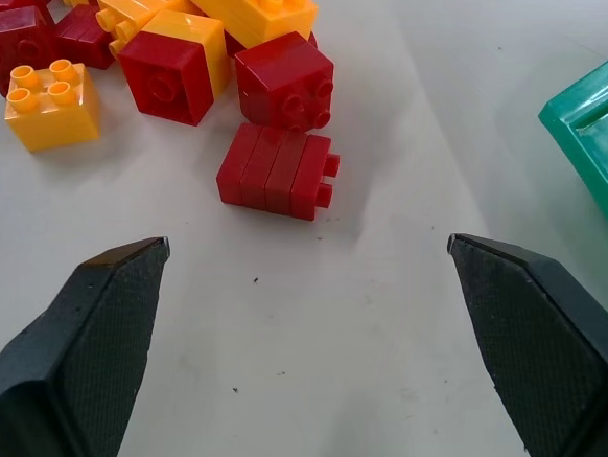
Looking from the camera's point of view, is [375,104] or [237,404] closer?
[237,404]

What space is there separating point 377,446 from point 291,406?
26 mm

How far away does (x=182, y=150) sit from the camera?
173 millimetres

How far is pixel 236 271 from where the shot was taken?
0.472ft

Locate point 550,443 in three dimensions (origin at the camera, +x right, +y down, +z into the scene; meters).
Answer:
(0.040, 0.035, 0.068)

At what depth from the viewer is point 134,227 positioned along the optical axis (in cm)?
15.2

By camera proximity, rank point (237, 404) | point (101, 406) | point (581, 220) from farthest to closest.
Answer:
point (581, 220), point (237, 404), point (101, 406)

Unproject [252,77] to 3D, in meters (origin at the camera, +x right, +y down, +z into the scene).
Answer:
(-0.020, -0.058, 0.158)

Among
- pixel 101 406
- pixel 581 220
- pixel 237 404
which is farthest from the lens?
pixel 581 220

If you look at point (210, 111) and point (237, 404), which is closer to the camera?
point (237, 404)

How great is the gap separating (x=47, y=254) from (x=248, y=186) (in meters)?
0.076

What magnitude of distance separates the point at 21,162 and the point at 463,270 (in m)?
0.174

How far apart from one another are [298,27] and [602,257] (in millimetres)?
149

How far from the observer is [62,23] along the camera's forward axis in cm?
19.4

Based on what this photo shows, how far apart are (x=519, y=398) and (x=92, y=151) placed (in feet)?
0.566

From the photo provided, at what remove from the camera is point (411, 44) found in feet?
0.719

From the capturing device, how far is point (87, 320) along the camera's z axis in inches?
2.49

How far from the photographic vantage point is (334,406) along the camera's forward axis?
0.122m

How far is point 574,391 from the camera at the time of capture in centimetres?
6.3

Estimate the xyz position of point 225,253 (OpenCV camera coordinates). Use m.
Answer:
(-0.028, 0.009, 0.147)

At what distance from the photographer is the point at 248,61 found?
0.160 meters

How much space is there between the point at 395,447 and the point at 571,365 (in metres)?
0.069
